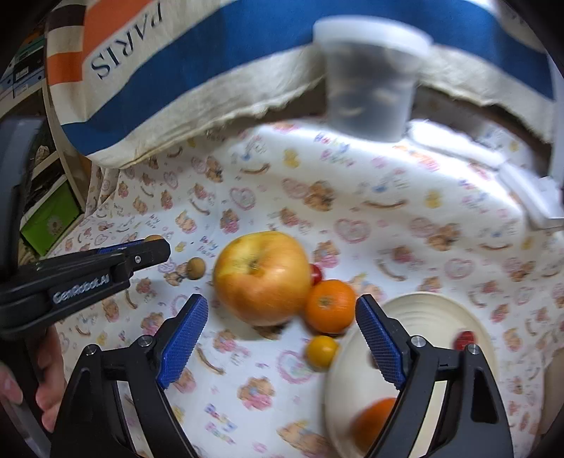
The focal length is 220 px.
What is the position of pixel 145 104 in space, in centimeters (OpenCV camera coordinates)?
(-14.9, -14.6, 16.7)

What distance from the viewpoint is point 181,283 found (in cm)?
23.5

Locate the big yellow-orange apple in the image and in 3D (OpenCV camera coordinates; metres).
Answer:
(262, 277), at (-0.014, 0.028, 0.153)

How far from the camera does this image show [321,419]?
0.13 m

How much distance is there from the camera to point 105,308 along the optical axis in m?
0.20

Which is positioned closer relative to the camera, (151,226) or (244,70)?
(244,70)

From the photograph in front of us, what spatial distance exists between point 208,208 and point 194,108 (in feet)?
0.50

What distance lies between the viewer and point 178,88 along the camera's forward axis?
151 mm

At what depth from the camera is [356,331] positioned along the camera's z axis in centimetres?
16.8

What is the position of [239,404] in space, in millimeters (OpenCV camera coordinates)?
(-37, 144, 143)

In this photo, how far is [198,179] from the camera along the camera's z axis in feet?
0.88

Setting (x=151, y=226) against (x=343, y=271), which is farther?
(x=151, y=226)

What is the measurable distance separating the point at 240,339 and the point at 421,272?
0.672ft

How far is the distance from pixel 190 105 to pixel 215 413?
0.28 meters

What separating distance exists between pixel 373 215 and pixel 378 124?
85 mm

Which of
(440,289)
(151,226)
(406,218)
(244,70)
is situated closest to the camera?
(244,70)

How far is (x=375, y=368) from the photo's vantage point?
0.16 meters

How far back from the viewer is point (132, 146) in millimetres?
205
